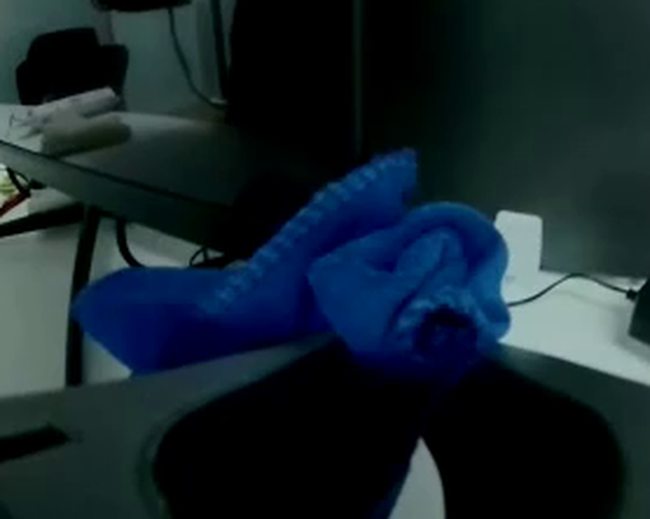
Input: Find the distance between the spot at (302, 314) and the camera.
Output: 10.9 cm.
Input: Depth of the spot at (632, 125) from the viewer?
Output: 15.6 cm.
Input: How much farther off is the spot at (461, 148) than the spot at (534, 101)?
Output: 3.9 cm.
Input: Can you measure the spot at (592, 237) to the spot at (302, 314)?
Output: 21.6 cm.
Input: dist the spot at (482, 188) to the spot at (461, 148)?
Output: 3.3 cm.
